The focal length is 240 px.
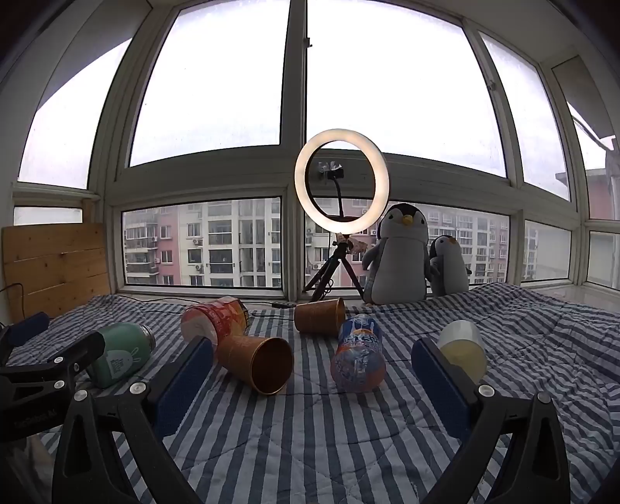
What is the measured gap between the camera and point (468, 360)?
0.219 m

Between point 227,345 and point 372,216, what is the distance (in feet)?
1.273

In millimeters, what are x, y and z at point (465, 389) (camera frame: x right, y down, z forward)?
(53, 42, 62)

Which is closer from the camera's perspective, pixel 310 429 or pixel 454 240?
pixel 310 429

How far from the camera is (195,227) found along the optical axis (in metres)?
0.695

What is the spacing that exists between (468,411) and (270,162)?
2.233ft

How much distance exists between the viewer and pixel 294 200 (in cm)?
64.6

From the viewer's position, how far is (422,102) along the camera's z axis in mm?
642

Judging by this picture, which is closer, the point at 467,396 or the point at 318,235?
the point at 467,396

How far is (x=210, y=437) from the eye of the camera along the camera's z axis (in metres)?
0.172

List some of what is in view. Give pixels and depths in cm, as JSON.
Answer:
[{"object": "tripod", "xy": [335, 259], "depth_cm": 59.5}, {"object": "translucent white cup", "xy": [463, 348], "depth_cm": 22.4}]

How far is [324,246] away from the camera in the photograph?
70.8 centimetres

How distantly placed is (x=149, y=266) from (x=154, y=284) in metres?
0.065

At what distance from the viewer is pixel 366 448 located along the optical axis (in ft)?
0.551

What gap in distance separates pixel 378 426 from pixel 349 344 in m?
0.101

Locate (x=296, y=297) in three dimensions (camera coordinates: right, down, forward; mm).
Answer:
(-42, 81, 689)

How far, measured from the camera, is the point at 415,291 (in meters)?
0.593

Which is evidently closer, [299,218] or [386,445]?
[386,445]
